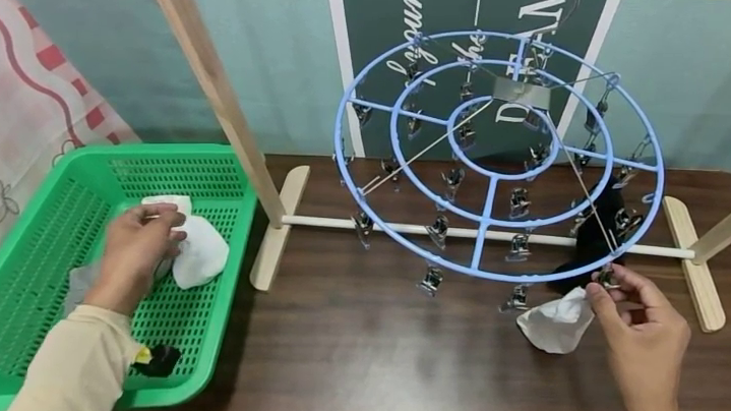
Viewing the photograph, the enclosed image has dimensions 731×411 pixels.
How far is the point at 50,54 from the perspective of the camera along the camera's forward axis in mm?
601

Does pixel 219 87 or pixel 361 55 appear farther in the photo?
pixel 361 55

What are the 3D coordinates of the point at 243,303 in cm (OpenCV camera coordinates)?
(-15.4, 13.6, 65.4)

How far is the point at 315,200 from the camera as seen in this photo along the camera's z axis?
74.5cm

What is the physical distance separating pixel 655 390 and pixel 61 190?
2.314 feet

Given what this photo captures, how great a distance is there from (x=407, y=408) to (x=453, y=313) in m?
0.131

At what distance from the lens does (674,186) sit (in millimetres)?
694

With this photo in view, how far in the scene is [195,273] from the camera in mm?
659

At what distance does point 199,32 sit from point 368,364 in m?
0.441

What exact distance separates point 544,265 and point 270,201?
0.385m

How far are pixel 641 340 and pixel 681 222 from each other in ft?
1.270

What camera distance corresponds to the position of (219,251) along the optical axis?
26.79 inches

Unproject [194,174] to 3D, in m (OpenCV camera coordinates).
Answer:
(-0.251, -0.055, 0.741)

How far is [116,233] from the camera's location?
1.667 feet

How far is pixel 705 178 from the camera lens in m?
0.706

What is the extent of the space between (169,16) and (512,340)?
53.2 centimetres

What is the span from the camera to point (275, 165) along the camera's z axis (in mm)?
758

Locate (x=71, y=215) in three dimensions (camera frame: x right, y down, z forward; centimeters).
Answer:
(-37.7, 1.0, 67.5)

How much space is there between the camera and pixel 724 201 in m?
0.669
